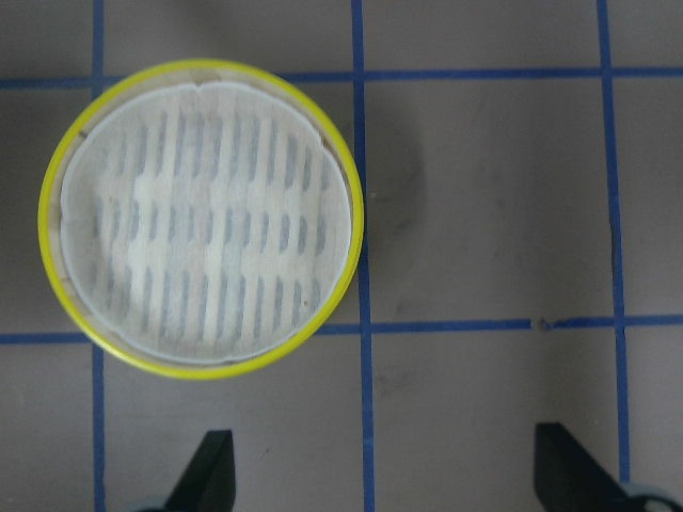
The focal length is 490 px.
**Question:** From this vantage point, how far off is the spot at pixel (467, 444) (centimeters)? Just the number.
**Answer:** 45.5

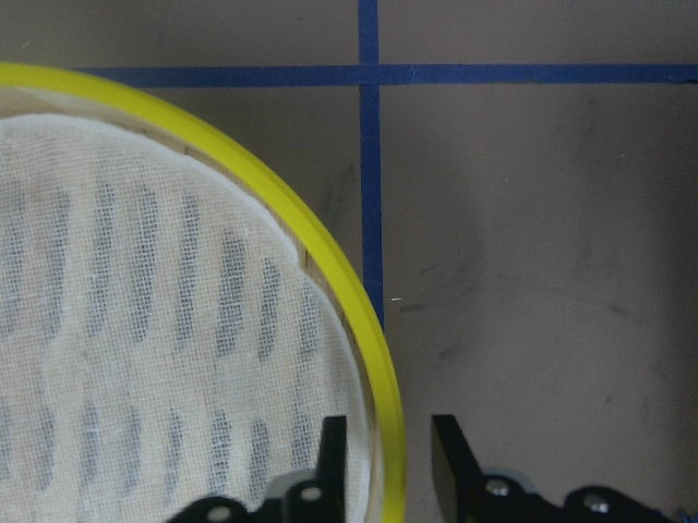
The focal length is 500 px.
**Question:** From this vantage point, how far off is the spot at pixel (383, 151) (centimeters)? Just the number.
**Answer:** 25.5

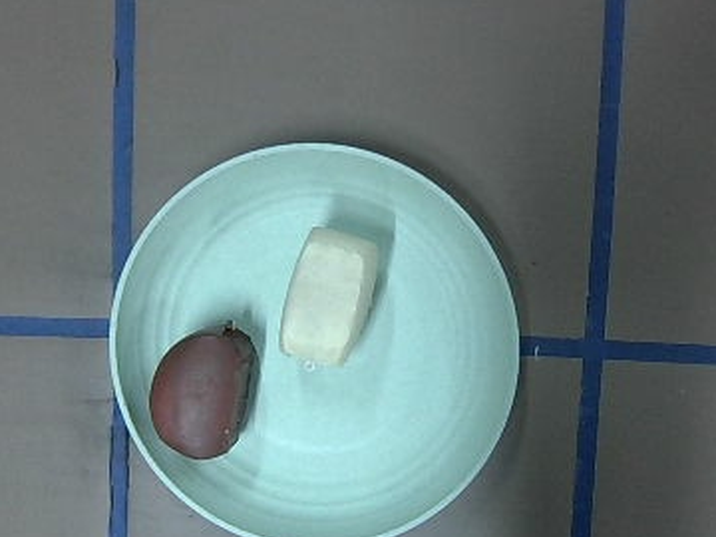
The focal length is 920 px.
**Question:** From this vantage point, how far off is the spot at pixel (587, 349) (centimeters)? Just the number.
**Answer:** 46.2

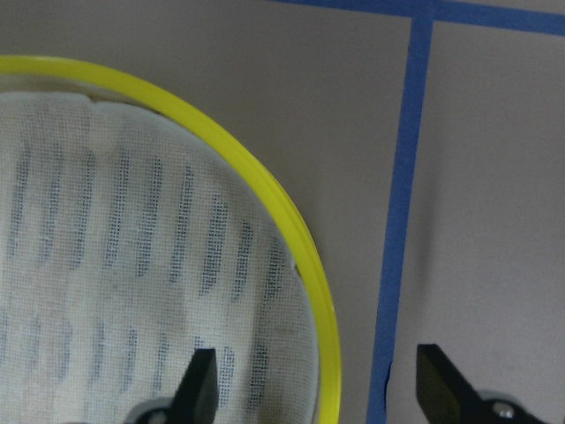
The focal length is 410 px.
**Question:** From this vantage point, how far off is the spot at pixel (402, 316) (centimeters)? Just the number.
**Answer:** 19.5

